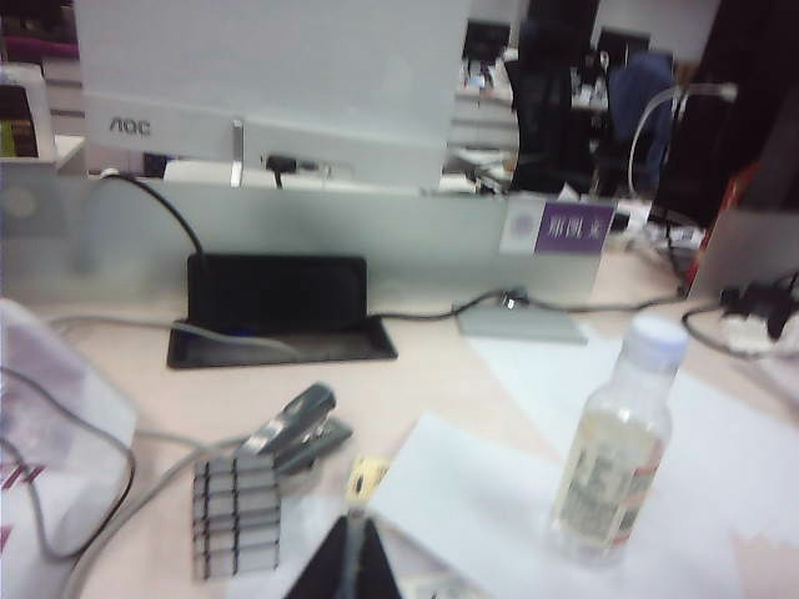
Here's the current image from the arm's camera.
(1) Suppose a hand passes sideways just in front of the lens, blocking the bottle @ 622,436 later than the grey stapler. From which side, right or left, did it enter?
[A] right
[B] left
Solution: B
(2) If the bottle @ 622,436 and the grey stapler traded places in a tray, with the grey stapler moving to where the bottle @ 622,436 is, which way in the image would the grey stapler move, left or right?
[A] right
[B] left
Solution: A
